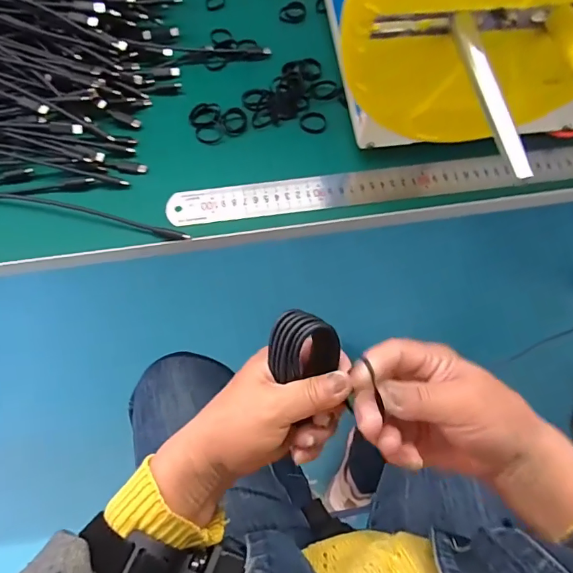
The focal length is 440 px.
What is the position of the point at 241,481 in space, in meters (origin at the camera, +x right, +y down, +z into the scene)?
(-0.047, 0.202, 0.459)

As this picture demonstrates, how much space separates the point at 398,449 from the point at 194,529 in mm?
127

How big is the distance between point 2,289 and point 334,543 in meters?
1.54

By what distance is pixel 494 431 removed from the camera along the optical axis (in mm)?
250

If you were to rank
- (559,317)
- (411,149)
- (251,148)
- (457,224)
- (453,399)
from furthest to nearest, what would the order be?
(457,224), (559,317), (251,148), (411,149), (453,399)

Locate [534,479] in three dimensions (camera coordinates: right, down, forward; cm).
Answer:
(14.8, 11.5, 26.4)

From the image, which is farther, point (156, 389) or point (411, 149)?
point (156, 389)

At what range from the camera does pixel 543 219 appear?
125.6 centimetres

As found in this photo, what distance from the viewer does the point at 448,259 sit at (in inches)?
58.66

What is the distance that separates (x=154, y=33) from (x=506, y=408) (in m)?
0.51

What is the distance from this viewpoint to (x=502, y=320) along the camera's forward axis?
1.42 metres

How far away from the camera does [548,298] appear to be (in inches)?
51.23

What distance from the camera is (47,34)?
0.47m

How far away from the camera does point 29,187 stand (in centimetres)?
41.0

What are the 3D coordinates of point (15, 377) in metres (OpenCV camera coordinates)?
(-0.964, 0.324, 1.573)

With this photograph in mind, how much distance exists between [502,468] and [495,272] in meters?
1.26

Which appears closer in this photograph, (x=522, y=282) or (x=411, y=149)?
(x=411, y=149)

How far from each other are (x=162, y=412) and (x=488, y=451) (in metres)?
0.34

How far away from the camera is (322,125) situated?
1.471 ft

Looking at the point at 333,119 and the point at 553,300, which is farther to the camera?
the point at 553,300

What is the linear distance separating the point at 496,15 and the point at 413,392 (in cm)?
22.6

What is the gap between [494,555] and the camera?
24.1 cm

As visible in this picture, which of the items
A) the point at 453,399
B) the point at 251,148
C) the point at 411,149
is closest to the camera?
the point at 453,399
